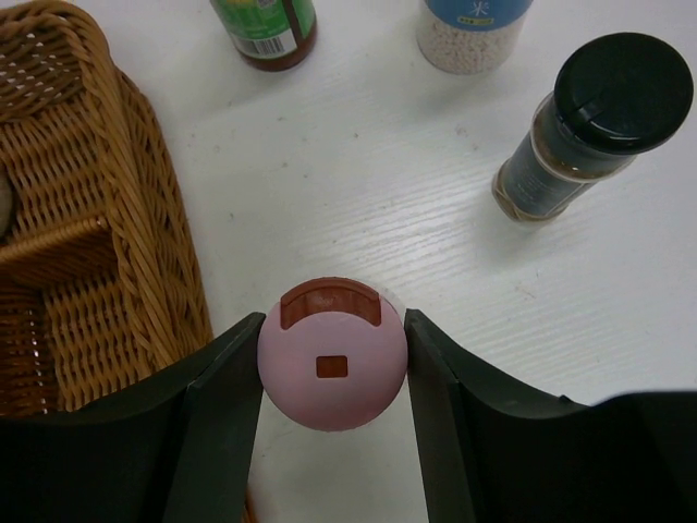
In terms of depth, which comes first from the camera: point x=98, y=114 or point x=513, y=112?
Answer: point x=98, y=114
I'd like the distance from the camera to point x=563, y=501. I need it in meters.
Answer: ~0.044 m
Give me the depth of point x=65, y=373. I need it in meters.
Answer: ~0.243 m
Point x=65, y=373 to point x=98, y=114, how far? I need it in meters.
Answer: ~0.146 m
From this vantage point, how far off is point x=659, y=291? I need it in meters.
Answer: ~0.223 m
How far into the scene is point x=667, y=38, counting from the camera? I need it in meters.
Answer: ~0.241 m
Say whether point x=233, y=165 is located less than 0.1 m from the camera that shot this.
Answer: no
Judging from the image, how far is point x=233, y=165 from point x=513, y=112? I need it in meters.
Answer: ~0.168 m
